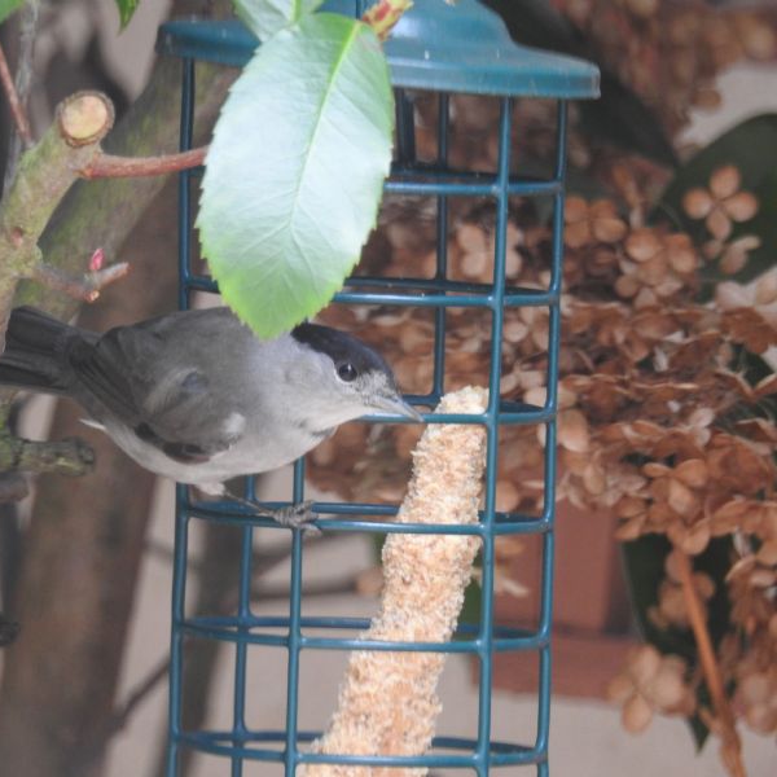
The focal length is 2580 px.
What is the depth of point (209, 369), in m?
0.854
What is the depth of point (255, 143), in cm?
57.4
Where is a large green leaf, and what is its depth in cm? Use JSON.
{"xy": [297, 171], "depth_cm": 57.3}
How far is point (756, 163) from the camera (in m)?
0.963
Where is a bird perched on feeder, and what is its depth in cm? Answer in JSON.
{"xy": [203, 389], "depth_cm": 85.3}
